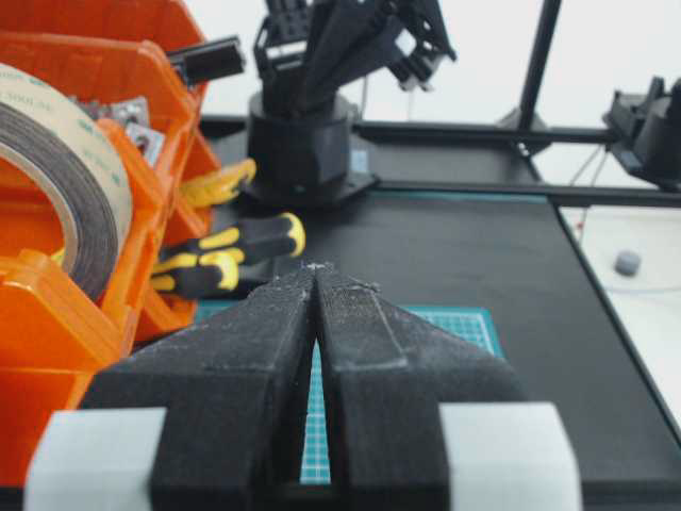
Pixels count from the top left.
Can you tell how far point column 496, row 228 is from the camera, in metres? About 0.777 metres.
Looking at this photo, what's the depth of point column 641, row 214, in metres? Point column 641, row 214 sits about 2.285 metres away.
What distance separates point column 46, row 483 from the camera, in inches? Somewhere near 2.5 inches.
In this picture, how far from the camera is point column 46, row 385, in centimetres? Somewhere near 23.6 centimetres.
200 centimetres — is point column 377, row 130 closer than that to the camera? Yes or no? Yes.
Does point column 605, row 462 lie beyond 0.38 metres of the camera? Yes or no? Yes.
